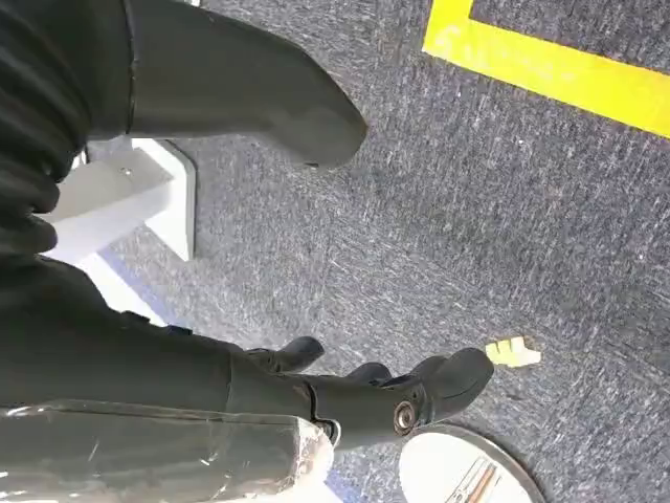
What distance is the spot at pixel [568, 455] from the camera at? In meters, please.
about 0.705 meters

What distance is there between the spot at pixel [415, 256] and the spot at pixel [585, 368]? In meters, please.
about 0.319 meters

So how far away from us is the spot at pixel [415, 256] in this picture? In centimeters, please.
about 78.9 centimeters

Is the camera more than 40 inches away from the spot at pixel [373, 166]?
no

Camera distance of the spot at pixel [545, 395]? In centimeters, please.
about 69.8 centimeters

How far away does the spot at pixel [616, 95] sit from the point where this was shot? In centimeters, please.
about 50.3 centimeters

